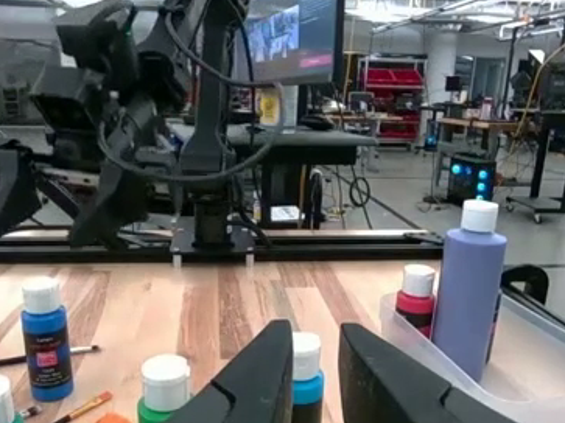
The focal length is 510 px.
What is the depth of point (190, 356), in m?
0.504
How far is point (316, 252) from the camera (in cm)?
81.1
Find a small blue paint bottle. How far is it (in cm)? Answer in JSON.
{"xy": [42, 318], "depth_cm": 40.2}
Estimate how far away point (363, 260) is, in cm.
80.9
